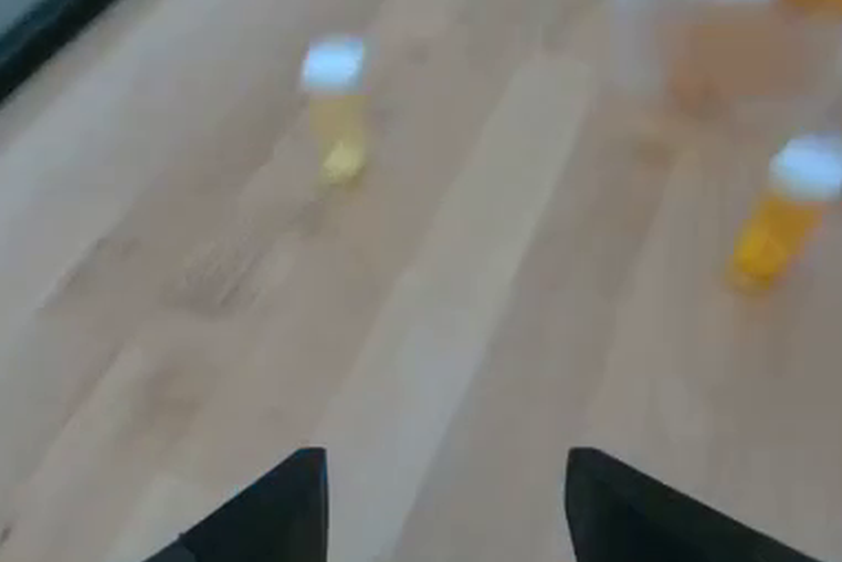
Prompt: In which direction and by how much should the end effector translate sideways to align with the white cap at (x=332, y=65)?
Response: Approximately 34mm left.

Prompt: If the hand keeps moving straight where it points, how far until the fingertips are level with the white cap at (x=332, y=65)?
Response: It's 231mm.

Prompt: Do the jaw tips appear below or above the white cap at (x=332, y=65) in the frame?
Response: The jaw tips appear below the white cap at (x=332, y=65) in the frame.

